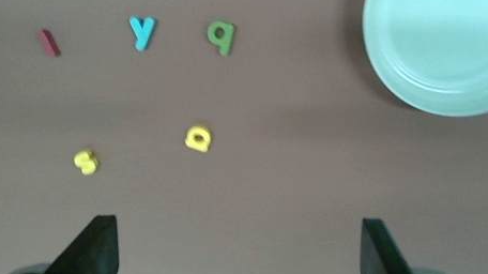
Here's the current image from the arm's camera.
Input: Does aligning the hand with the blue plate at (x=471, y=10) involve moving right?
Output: Yes.
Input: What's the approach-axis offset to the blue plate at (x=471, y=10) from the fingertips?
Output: Roughly 25.2 centimeters.
